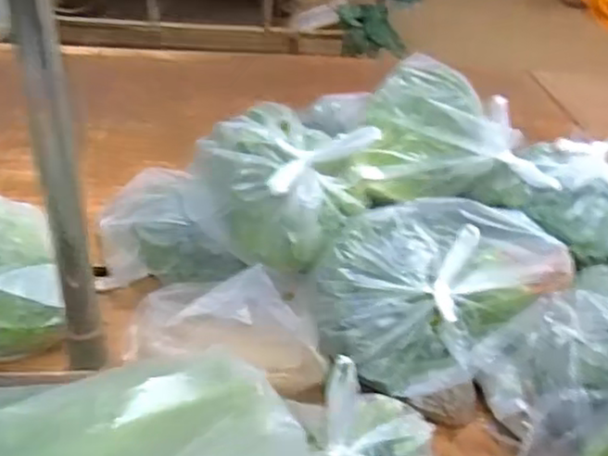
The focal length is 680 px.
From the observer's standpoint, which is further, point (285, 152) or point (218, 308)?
point (285, 152)

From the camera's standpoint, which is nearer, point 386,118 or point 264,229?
point 264,229

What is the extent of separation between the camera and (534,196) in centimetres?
89.3

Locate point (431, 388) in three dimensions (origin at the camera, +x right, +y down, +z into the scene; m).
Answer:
(0.145, 0.183, 0.779)

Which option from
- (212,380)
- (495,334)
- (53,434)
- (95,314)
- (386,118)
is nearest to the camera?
(53,434)

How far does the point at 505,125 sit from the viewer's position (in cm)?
92.2

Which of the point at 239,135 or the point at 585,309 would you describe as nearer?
the point at 585,309

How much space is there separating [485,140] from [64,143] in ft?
1.830

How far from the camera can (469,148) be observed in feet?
3.061

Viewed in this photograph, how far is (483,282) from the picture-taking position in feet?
2.590

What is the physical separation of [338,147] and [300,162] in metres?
0.053

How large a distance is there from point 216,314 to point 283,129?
265mm

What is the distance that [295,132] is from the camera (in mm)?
908

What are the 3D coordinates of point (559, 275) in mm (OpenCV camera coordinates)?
(297, 55, 797)

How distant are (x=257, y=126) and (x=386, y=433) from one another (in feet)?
1.409

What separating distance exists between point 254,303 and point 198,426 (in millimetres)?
315

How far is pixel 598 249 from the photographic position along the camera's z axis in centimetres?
89.0

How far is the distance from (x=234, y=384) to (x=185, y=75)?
3.552ft

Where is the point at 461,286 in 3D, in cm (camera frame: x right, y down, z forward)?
(18.2, 6.8, 79.2)

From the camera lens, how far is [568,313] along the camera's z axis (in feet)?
2.494

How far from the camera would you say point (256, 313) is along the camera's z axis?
2.669ft

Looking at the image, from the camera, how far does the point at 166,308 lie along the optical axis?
0.863 metres

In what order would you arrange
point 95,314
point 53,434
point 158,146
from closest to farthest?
point 53,434
point 95,314
point 158,146
